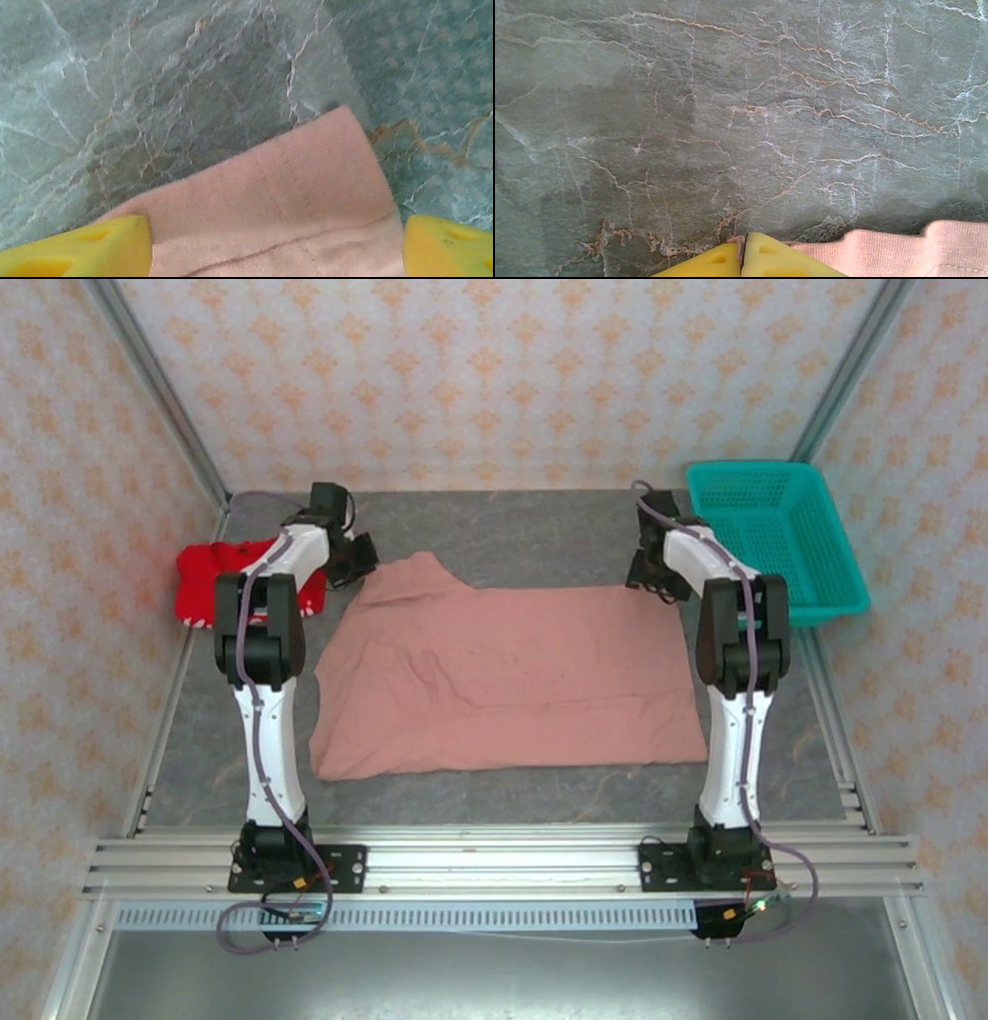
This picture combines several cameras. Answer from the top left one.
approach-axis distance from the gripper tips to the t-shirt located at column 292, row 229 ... 0.5 cm.
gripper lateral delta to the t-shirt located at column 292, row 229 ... 0.4 cm right.
